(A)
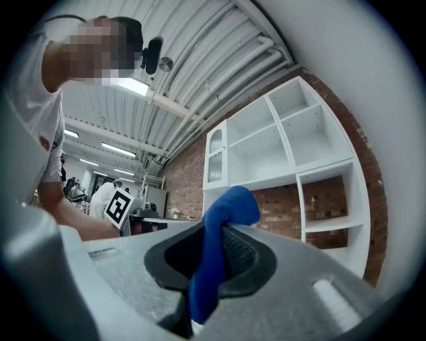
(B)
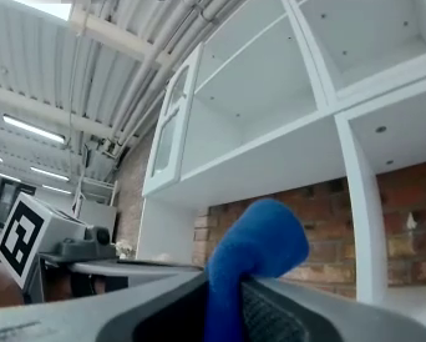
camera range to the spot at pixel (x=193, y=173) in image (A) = 1826 mm
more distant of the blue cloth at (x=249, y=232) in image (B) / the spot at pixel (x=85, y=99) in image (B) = The spot at pixel (x=85, y=99) in image (B)
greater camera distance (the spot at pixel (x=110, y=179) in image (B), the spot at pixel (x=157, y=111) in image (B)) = The spot at pixel (x=110, y=179) in image (B)
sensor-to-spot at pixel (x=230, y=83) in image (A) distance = 1146 mm
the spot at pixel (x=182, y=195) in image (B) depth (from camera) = 657 mm
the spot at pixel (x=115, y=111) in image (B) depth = 2768 mm
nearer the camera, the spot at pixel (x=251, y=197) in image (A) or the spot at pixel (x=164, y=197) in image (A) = The spot at pixel (x=251, y=197) in image (A)
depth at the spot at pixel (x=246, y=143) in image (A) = 738 mm
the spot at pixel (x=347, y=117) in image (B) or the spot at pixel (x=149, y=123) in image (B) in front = The spot at pixel (x=347, y=117) in image (B)
